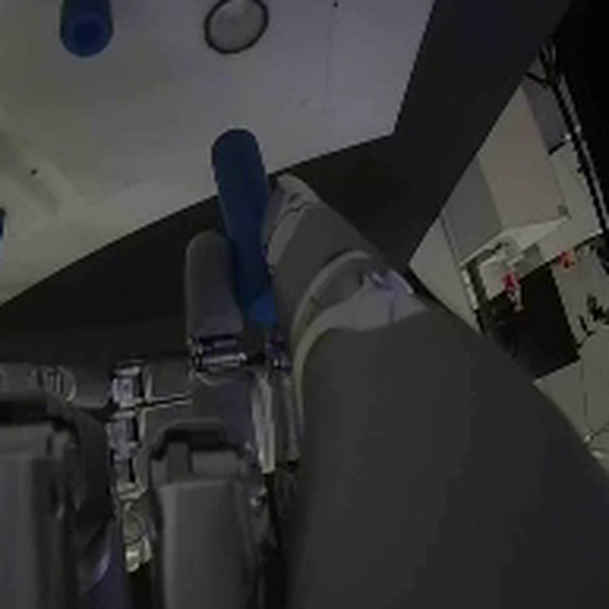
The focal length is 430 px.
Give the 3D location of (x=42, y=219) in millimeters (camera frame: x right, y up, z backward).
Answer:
(-121, 35, -179)

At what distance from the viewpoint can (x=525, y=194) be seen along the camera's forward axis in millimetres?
1506

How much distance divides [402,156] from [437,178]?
0.065 metres

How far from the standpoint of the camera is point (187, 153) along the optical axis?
0.189 meters

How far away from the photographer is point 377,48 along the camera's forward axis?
0.177 m

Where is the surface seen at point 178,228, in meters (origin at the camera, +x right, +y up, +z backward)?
(-0.076, 0.037, -0.251)

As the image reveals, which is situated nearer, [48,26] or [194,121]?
[48,26]

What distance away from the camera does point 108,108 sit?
0.477ft

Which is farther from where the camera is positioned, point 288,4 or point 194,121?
point 194,121

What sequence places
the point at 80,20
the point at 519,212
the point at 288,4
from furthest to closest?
the point at 519,212, the point at 288,4, the point at 80,20

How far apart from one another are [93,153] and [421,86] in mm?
161

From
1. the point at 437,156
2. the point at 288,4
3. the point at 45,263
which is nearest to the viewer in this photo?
the point at 288,4

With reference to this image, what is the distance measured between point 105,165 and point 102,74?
47mm

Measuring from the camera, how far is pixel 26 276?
0.209 m

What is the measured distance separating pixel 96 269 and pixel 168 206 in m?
0.063

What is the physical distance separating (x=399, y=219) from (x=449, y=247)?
121.3 centimetres

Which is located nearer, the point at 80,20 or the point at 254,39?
the point at 80,20

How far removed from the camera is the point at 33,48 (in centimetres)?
10.9

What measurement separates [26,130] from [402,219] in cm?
31.4

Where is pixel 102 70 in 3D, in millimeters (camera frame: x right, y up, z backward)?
(-68, 64, -130)

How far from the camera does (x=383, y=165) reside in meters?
0.282

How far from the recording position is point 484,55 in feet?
0.666

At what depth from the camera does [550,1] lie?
0.174 metres
